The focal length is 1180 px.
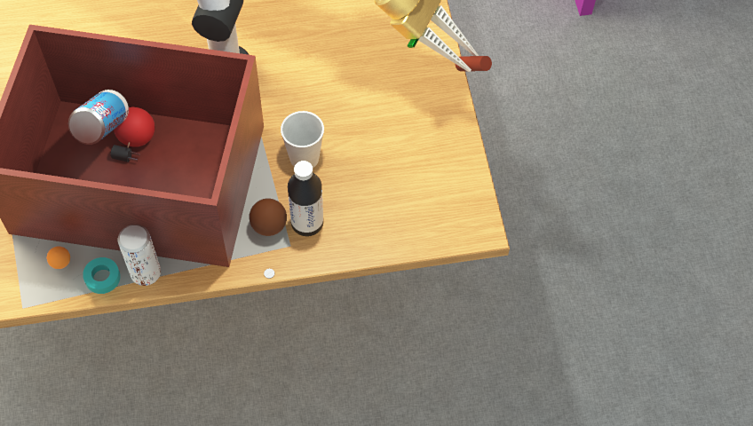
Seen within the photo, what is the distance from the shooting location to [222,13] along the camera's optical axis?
2.074 m

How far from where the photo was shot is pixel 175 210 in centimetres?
191.9

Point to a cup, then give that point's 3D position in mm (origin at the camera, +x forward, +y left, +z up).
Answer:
(303, 135), at (2168, 134, 143)

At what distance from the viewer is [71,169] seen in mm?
2163

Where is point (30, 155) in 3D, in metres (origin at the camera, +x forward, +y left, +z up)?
(2.119, 0.620, 0.103)

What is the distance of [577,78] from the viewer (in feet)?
10.039

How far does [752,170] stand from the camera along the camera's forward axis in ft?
9.618

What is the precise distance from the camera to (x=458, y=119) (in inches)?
87.91

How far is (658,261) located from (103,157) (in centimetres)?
134.8

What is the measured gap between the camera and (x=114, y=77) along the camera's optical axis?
213.5 centimetres

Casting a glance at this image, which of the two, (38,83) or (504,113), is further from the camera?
(504,113)

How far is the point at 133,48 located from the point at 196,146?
234mm

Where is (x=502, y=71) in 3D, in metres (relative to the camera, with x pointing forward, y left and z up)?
(3.067, -0.326, 0.368)

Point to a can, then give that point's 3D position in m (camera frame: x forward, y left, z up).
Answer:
[98, 116], at (2.006, 0.473, 0.164)

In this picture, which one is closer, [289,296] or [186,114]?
[186,114]

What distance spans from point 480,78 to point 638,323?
76.4cm

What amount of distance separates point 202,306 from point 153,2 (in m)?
0.739

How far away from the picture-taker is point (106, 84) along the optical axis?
216.0 centimetres

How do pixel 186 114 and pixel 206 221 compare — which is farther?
pixel 186 114
